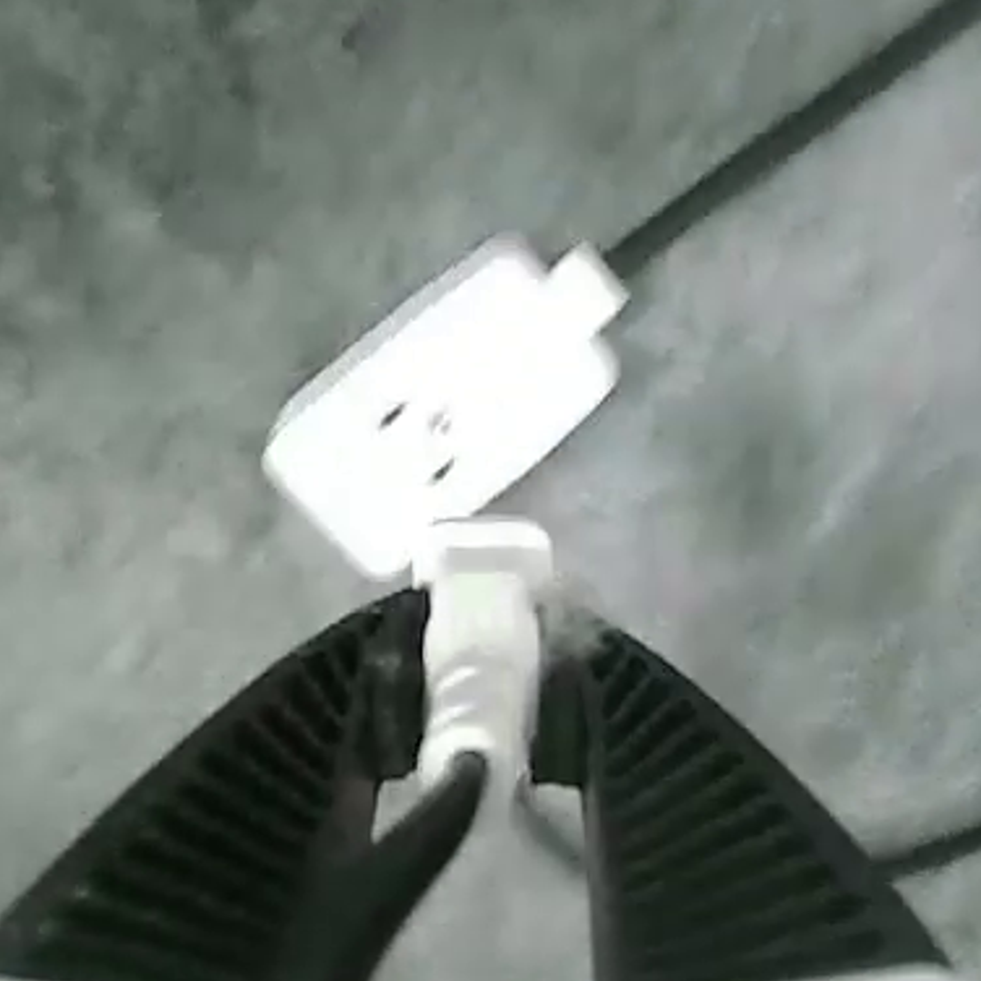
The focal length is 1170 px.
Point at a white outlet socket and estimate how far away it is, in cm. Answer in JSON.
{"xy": [444, 405], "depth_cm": 19.3}
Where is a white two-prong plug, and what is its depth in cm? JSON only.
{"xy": [481, 575], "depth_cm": 13.1}
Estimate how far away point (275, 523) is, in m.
0.207
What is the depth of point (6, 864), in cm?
23.5
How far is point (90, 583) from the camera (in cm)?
21.2
